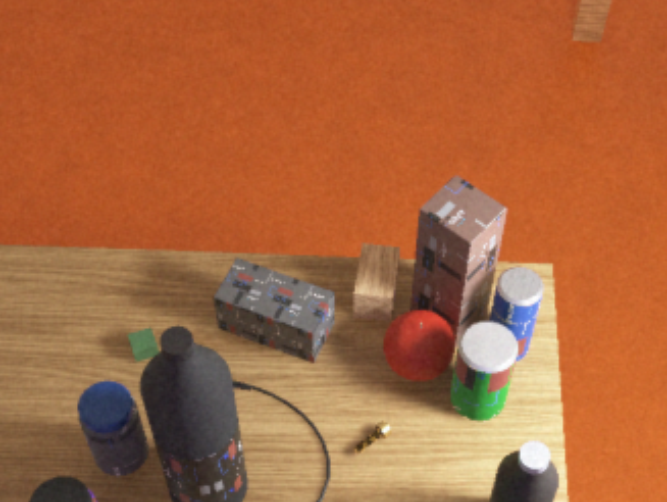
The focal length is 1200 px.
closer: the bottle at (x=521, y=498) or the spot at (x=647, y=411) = The bottle at (x=521, y=498)
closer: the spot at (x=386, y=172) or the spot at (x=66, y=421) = The spot at (x=66, y=421)
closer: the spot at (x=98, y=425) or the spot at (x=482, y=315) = The spot at (x=98, y=425)
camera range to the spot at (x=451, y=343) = 1.38 m
